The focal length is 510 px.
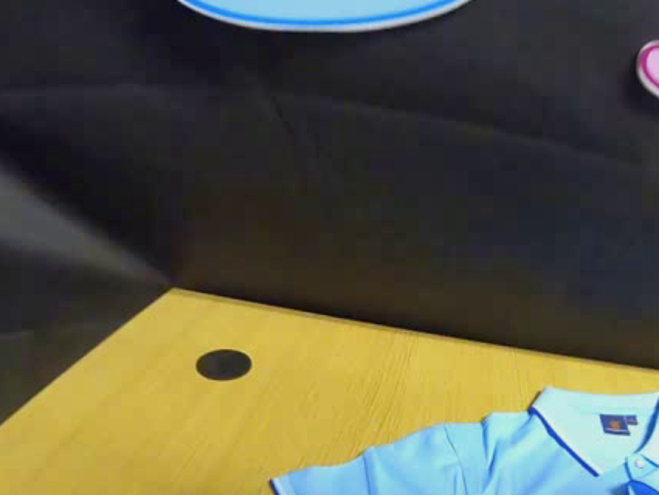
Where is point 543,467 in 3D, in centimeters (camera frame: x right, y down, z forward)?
(16.7, 19.3, 33.3)

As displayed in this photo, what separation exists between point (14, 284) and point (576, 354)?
64.2 centimetres

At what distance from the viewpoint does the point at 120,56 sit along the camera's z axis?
15.63 inches

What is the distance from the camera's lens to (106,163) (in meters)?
0.468

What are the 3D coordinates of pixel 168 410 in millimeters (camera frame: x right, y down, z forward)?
(-136, 147, 379)

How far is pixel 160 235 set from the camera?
52.3cm

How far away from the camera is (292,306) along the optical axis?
551 mm

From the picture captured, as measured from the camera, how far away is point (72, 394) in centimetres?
38.7

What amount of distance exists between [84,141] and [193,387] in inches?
11.50

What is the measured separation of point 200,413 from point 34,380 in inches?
11.66

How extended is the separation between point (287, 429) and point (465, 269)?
23.1 centimetres

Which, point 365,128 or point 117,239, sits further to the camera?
point 117,239

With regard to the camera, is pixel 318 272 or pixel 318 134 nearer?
pixel 318 134

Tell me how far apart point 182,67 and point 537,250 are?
14.21 inches

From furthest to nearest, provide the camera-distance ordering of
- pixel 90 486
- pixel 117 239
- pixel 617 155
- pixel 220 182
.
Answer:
1. pixel 117 239
2. pixel 220 182
3. pixel 617 155
4. pixel 90 486

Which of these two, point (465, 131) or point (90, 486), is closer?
point (90, 486)

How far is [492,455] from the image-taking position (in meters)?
0.348

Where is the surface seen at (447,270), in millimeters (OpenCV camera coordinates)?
(110, 24, 464)

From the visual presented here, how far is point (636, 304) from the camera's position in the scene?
423 mm

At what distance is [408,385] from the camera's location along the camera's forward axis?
43.4 centimetres

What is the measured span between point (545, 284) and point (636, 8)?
30.0 cm

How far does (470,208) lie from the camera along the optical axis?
1.370ft

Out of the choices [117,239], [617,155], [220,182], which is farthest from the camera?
[117,239]
